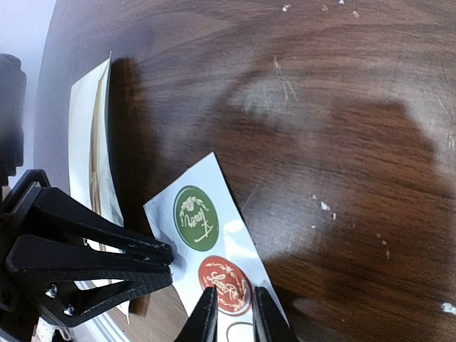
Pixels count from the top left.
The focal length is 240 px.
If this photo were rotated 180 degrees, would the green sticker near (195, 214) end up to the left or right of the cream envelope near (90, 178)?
left
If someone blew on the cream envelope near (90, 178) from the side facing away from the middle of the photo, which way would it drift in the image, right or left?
right
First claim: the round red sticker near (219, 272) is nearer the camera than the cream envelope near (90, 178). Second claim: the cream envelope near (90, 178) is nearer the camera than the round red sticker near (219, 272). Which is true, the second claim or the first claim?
the first claim
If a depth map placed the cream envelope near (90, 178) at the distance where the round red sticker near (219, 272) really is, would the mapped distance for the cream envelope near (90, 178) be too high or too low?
too low
